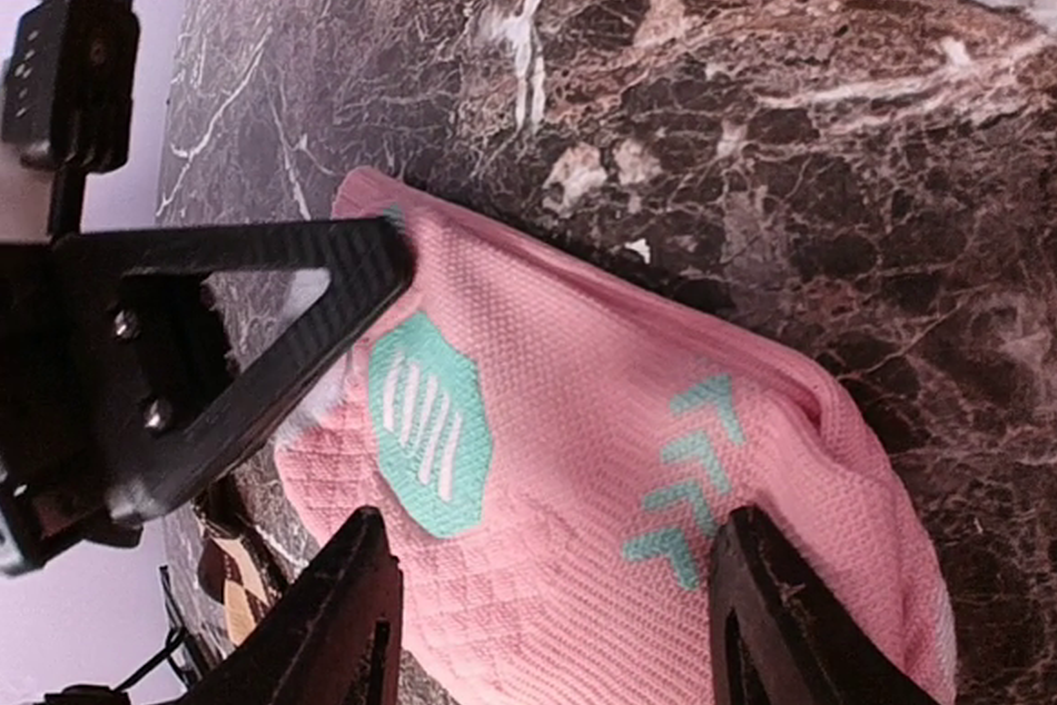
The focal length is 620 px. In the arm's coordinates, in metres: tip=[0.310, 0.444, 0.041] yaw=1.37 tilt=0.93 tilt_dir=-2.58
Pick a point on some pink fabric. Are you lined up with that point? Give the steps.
Pink fabric: at (569, 642)
Going straight down, the gripper lands at: (642, 518)
Error right in the picture ~ -0.012 m
Error up in the picture ~ -0.025 m
Picture right, in the arm's axes = (cos(yaw), sin(yaw)) = (cos(1.37), sin(1.37)) = (0.199, 0.980)
Picture up, in the arm's axes = (-sin(yaw), cos(yaw)) = (-0.980, 0.199)
Move = error right * picture right + error up * picture up = -0.012 * (0.199, 0.980) + (-0.025) * (-0.980, 0.199) = (0.022, -0.017) m
Target = tip + move = (0.310, 0.444) + (0.022, -0.017) = (0.332, 0.427) m
Length of the move = sqrt(0.022**2 + (-0.017)**2) = 0.028 m
Lined up (within 0.02 m)? 0.028 >= 0.02, so no
